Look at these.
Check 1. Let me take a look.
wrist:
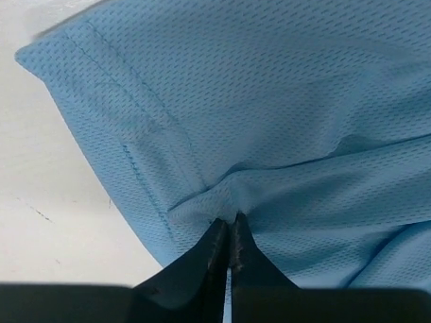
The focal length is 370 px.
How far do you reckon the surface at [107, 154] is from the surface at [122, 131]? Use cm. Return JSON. {"value_cm": 1.4}
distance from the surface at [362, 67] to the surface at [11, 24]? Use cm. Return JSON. {"value_cm": 9.8}
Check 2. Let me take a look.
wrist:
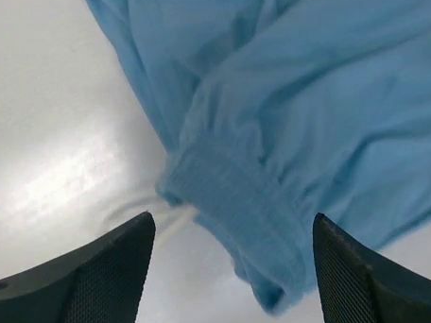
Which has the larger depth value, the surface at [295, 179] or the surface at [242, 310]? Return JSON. {"value": "surface at [242, 310]"}
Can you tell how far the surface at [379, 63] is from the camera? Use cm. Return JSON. {"value_cm": 26.7}
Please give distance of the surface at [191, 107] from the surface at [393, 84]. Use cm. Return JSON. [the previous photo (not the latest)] {"value_cm": 6.0}
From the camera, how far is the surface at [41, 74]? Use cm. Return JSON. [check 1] {"value_cm": 11.1}
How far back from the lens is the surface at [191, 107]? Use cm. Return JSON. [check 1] {"value_cm": 11.5}
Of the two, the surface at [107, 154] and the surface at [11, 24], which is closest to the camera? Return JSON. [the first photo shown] {"value": "surface at [11, 24]"}
